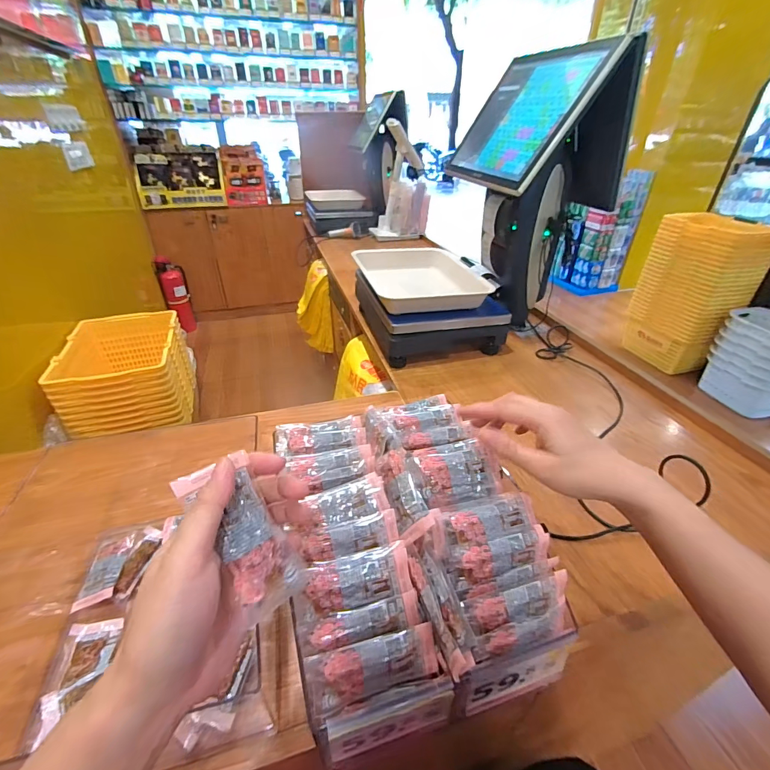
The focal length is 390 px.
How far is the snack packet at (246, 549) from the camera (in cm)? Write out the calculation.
Opposite edges: (204, 467), (277, 608)
True span ~ 9.1 cm
Apparent span = sqrt((277 - 204)**2 + (608 - 467)**2) = 159 px
Distance = focal length * true span / apparent span = 390 * 9.1 / 159 = 22.3 cm
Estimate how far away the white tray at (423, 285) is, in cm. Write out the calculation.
Opposite edges: (352, 254), (494, 290)
True span ~ 34.4 cm
Apparent span = sqrt((494 - 352)**2 + (290 - 254)**2) = 146 px
Distance = focal length * true span / apparent span = 390 * 34.4 / 146 = 91.9 cm
